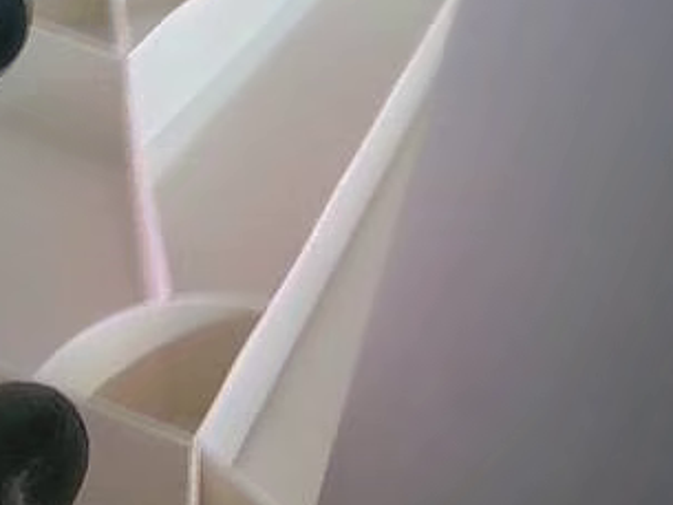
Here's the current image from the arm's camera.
(1) is the camera less than 10 cm away from the leg at (x=665, y=367)
Write 1 for yes and 0 for no.
Solution: 1
(2) What's the camera depth reading for the point at (x=647, y=177)? Roughly is fine.
Solution: 4 cm.
(3) What's the depth of the point at (x=73, y=450) in this frame? Roughly is fine.
Solution: 9 cm.
(4) does the point at (x=563, y=400) exceed 2 cm in distance from the camera
Write 1 for yes and 0 for no.
Solution: 1
(5) Is the point at (x=654, y=226) more in the foreground than the point at (x=5, y=461)? Write 1 for yes and 0 for no.
Solution: 1
(6) Can you tell how far the point at (x=5, y=481) is from the camera? Roughly is fine.
Solution: 7 cm.
(7) the depth at the point at (x=43, y=473)? Roughly is fine.
Solution: 8 cm.
